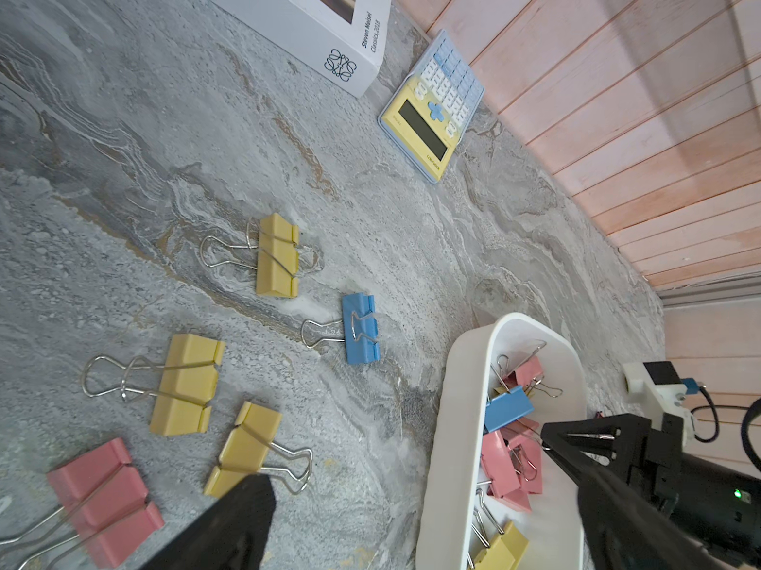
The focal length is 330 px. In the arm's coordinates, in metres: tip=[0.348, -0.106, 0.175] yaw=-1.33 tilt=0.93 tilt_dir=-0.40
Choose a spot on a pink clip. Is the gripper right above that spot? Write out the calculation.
Pink clip: pixel (118, 512)
Where the gripper would land: (274, 427)
Offset right in the image ≈ -0.071 m
Offset up in the image ≈ -0.030 m
Image right, in the arm's axes = (cos(yaw), sin(yaw)) = (cos(-1.33), sin(-1.33)) = (0.238, -0.971)
Image up, in the arm's axes = (-sin(yaw), cos(yaw)) = (0.971, 0.238)
Move = offset right × image right + offset up × image up = -0.071 × (0.238, -0.971) + (-0.030) × (0.971, 0.238) = (-0.046, 0.062) m
Goal = tip + move = (0.348, -0.106) + (-0.046, 0.062) = (0.302, -0.044) m
Distance to move = √((-0.046)² + 0.062²) = 0.077 m
Lined up (within 0.02 m)? 0.077 ≥ 0.02, so no
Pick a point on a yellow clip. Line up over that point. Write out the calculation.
Yellow clip: pixel (189, 377)
Where the gripper would land: (274, 427)
Offset right in the image ≈ -0.051 m
Offset up in the image ≈ 0.030 m
Image right, in the arm's axes = (cos(yaw), sin(yaw)) = (cos(-1.33), sin(-1.33)) = (0.238, -0.971)
Image up, in the arm's axes = (-sin(yaw), cos(yaw)) = (0.971, 0.238)
Move = offset right × image right + offset up × image up = -0.051 × (0.238, -0.971) + 0.030 × (0.971, 0.238) = (0.017, 0.057) m
Goal = tip + move = (0.348, -0.106) + (0.017, 0.057) = (0.365, -0.049) m
Distance to move = √(0.017² + 0.057²) = 0.059 m
Lined up already (within 0.02 m)? 0.059 ≥ 0.02, so no
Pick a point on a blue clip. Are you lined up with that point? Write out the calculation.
Blue clip: pixel (361, 328)
Where the gripper would land: (274, 427)
Offset right in the image ≈ 0.051 m
Offset up in the image ≈ 0.064 m
Image right, in the arm's axes = (cos(yaw), sin(yaw)) = (cos(-1.33), sin(-1.33)) = (0.238, -0.971)
Image up, in the arm's axes = (-sin(yaw), cos(yaw)) = (0.971, 0.238)
Move = offset right × image right + offset up × image up = 0.051 × (0.238, -0.971) + 0.064 × (0.971, 0.238) = (0.074, -0.034) m
Goal = tip + move = (0.348, -0.106) + (0.074, -0.034) = (0.422, -0.140) m
Distance to move = √(0.074² + (-0.034)²) = 0.081 m
Lined up (within 0.02 m)? 0.081 ≥ 0.02, so no
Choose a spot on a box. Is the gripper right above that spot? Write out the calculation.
Box: pixel (332, 33)
Where the gripper would land: (274, 427)
Offset right in the image ≈ 0.003 m
Offset up in the image ≈ 0.262 m
Image right, in the arm's axes = (cos(yaw), sin(yaw)) = (cos(-1.33), sin(-1.33)) = (0.238, -0.971)
Image up, in the arm's axes = (-sin(yaw), cos(yaw)) = (0.971, 0.238)
Move = offset right × image right + offset up × image up = 0.003 × (0.238, -0.971) + 0.262 × (0.971, 0.238) = (0.255, 0.059) m
Goal = tip + move = (0.348, -0.106) + (0.255, 0.059) = (0.603, -0.047) m
Distance to move = √(0.255² + 0.059²) = 0.262 m
Lined up (within 0.02 m)? 0.262 ≥ 0.02, so no
